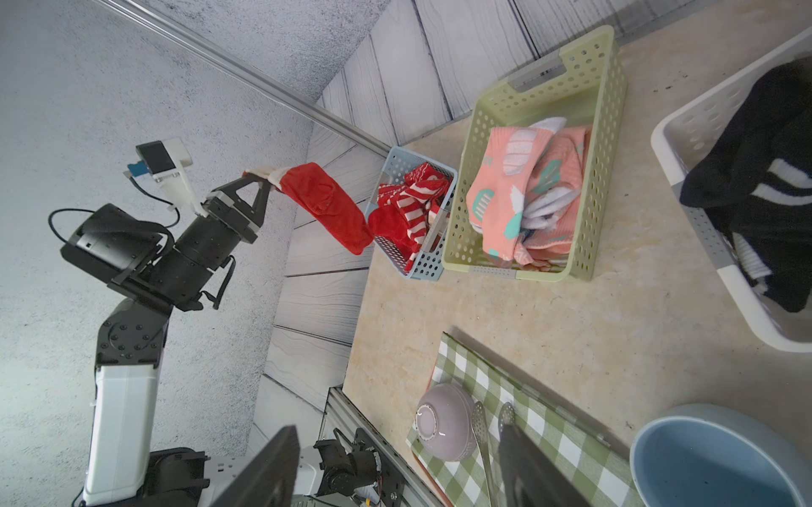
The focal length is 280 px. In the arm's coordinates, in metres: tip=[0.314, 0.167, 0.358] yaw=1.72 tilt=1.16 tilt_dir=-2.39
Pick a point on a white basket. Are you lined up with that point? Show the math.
White basket: pixel (686, 134)
Where the gripper would land, going straight down: (669, 410)
Error right in the picture ≈ 0.088 m
Error up in the picture ≈ 0.234 m
Picture right, in the arm's axes = (cos(yaw), sin(yaw)) = (cos(1.72), sin(1.72)) = (-0.149, 0.989)
Picture up, in the arm's axes = (-sin(yaw), cos(yaw)) = (-0.989, -0.149)
Move = error right · picture right + error up · picture up = 0.088 · (-0.149, 0.989) + 0.234 · (-0.989, -0.149) = (-0.245, 0.052) m
Target = tip + move = (0.314, 0.167) + (-0.245, 0.052) = (0.069, 0.219) m
Length of the move = √((-0.245)² + 0.052²) = 0.250 m
Lined up (within 0.02 m)? 0.250 ≥ 0.02, so no
